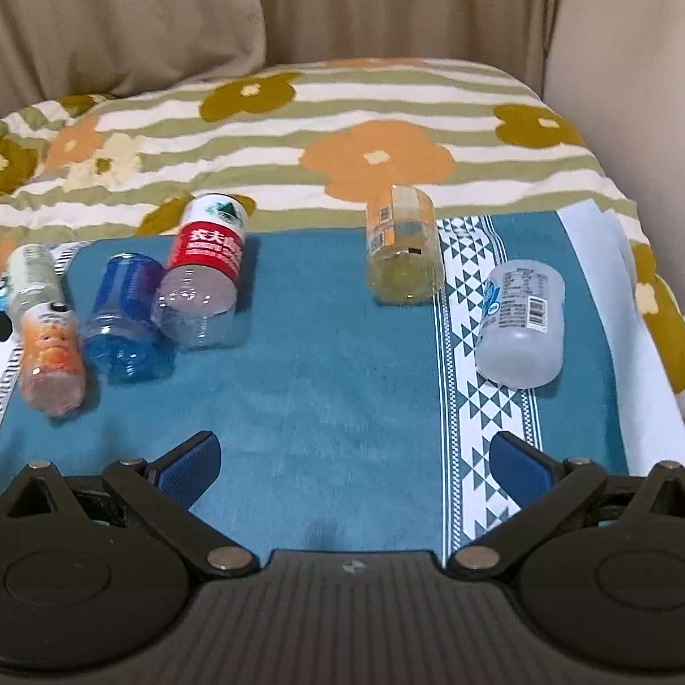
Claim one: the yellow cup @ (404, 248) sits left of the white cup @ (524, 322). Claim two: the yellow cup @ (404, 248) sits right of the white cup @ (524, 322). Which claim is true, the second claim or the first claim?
the first claim
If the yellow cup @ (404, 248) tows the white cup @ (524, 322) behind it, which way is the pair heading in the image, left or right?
left
